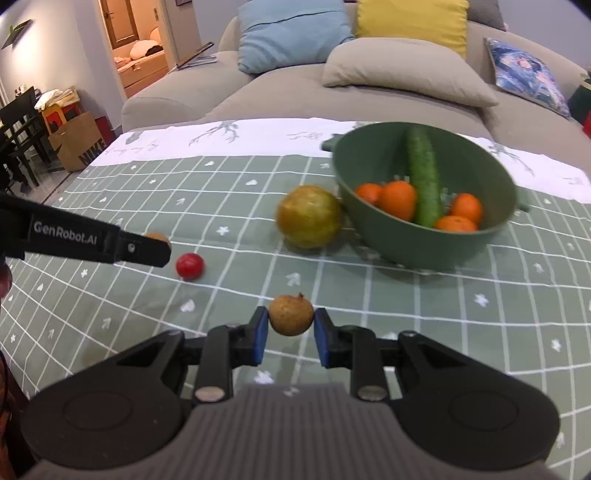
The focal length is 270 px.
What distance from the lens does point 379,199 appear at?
262 mm

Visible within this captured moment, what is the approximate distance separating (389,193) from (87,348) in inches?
14.34

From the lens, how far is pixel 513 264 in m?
0.24

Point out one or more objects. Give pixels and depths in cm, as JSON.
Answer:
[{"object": "green bowl", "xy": [388, 236], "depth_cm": 22.0}, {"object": "cucumber", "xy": [423, 181], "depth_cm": 26.3}, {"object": "large yellow-green fruit", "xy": [309, 216], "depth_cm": 24.9}, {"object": "tabletop", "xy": [461, 332], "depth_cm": 20.8}]

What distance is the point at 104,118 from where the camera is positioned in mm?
1594

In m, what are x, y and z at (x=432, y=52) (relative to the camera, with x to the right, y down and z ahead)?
(0.406, -0.566, 0.570)

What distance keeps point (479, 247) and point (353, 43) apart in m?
0.79

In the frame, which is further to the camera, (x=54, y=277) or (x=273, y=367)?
(x=54, y=277)

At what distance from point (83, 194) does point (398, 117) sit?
687 mm

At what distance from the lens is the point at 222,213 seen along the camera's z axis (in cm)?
34.7

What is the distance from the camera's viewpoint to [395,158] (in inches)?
13.10

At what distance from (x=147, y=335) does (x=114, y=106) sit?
2.38 meters

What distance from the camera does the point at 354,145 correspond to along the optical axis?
0.30 metres

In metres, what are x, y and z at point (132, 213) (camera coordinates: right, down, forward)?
(-0.248, -0.055, 0.379)

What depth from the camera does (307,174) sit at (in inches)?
15.17

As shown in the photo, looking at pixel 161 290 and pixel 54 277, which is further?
pixel 54 277

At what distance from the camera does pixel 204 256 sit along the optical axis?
11.89 inches

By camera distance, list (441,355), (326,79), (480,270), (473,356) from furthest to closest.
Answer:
(326,79) > (480,270) > (473,356) > (441,355)
